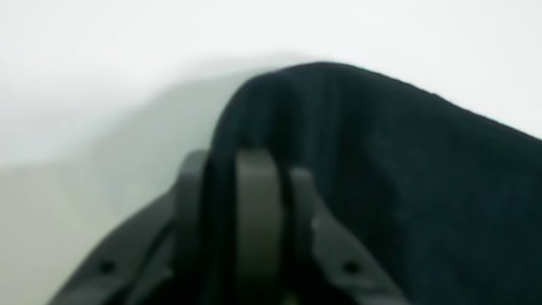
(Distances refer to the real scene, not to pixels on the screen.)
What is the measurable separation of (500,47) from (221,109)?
90 mm

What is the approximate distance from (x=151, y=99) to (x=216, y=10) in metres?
0.030

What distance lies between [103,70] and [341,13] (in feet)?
0.227

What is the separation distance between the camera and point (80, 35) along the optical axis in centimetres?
13.7

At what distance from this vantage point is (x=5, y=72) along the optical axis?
131 millimetres

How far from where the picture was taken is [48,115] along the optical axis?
0.133 metres

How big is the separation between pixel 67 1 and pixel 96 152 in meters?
0.039

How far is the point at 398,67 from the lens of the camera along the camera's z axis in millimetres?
162

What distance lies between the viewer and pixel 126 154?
13.8cm

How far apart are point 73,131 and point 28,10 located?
0.032 metres

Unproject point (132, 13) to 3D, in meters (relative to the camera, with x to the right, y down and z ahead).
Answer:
(-0.037, -0.036, 0.141)

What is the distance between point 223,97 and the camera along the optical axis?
0.485ft

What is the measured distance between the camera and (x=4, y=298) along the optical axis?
4.90 inches

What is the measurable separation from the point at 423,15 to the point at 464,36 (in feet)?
0.049

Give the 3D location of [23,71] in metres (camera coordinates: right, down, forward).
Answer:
(-0.063, -0.020, 0.133)

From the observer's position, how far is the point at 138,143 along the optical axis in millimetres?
139

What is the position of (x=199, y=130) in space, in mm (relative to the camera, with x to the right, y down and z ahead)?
(-20, -6, 144)

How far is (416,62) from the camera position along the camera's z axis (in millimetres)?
163
